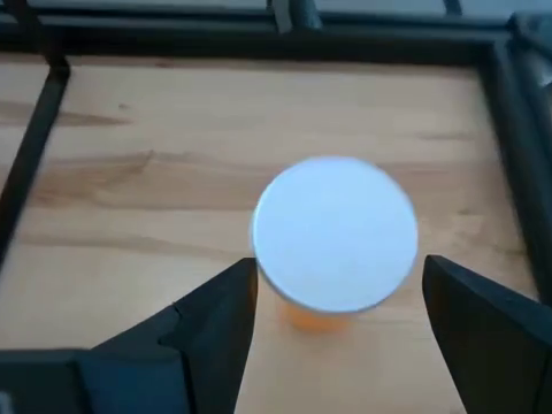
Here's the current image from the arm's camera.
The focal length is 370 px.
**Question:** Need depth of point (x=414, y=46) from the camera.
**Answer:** 21.9 centimetres

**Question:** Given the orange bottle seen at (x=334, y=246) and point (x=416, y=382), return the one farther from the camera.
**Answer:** point (x=416, y=382)

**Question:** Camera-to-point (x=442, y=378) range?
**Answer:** 14.8 centimetres

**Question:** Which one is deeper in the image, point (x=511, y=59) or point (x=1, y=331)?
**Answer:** point (x=511, y=59)

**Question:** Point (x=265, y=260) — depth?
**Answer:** 10.5 centimetres

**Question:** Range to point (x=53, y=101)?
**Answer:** 21.7 centimetres

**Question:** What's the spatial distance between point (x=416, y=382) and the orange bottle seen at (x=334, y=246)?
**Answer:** 8.4 centimetres

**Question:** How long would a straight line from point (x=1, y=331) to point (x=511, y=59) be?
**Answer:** 29.1 centimetres

